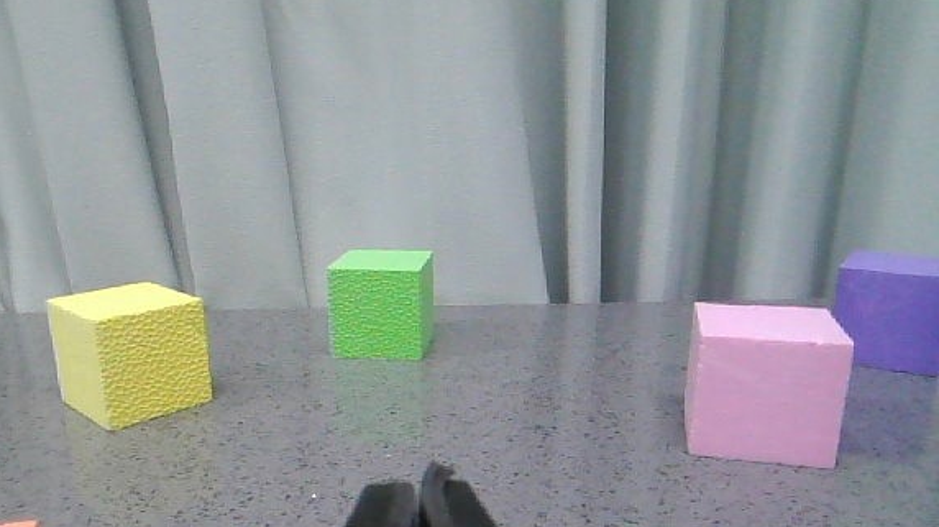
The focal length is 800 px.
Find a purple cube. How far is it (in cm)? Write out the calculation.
Pixel: (885, 306)
Edges: (886, 253), (886, 368)
Apparent size = 368 - 253 = 115 px
Real size ~ 7.3 cm
Distance = focal length * real size / apparent size = 800 * 7.3 / 115 = 50.8 cm
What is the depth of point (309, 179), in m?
0.628
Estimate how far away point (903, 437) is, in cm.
39.7
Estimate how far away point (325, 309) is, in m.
0.640
